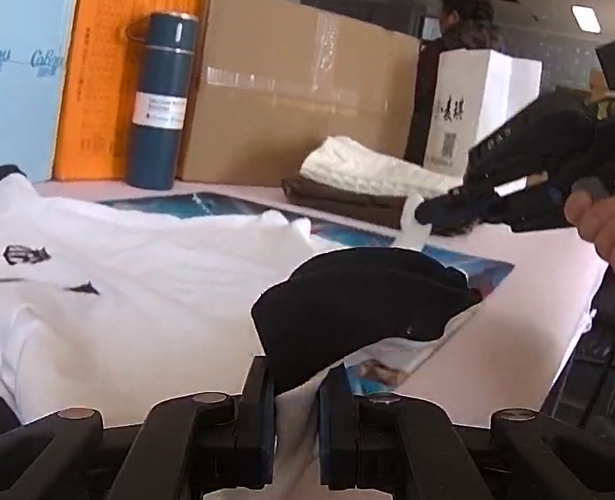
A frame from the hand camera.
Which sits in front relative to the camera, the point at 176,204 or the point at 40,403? The point at 40,403
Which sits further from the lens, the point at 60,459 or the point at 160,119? The point at 160,119
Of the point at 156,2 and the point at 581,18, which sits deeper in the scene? The point at 581,18
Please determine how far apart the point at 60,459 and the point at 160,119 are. 70.3 centimetres
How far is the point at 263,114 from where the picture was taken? 89.4 centimetres
